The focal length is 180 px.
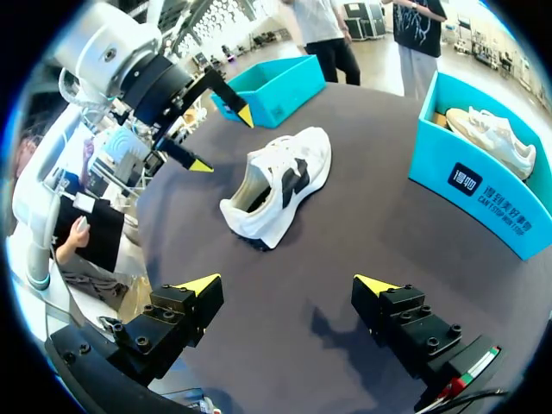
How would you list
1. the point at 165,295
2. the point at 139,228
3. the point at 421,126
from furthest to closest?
the point at 139,228 → the point at 421,126 → the point at 165,295

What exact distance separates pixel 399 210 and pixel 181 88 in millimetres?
358

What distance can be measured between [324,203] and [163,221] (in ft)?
1.81

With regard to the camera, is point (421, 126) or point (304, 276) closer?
point (421, 126)

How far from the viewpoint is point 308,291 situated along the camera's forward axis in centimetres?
27.9

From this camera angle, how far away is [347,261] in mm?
279

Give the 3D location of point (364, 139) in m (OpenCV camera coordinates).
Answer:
(0.182, -0.174, 0.383)

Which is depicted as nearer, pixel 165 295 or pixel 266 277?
pixel 165 295

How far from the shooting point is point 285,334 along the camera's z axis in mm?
254

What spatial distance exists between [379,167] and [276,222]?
0.24 m

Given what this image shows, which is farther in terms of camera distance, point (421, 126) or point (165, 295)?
point (421, 126)

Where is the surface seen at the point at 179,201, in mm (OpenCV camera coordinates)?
(-372, -37, 542)

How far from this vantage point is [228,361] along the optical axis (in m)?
0.25

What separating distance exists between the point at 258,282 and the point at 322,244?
13.7 cm

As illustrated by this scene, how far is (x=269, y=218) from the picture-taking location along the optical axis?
0.982 ft

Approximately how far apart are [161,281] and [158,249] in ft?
0.39

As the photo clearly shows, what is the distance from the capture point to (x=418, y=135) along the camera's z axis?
208 mm

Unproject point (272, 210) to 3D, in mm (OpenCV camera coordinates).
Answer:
(-26, -3, 295)

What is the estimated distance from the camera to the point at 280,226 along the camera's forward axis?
33.0 centimetres

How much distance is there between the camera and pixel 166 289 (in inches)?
2.87

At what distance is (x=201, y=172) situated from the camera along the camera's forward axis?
22.50 inches

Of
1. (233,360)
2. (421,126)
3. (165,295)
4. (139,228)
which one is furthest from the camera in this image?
(139,228)

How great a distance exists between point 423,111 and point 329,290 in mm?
323
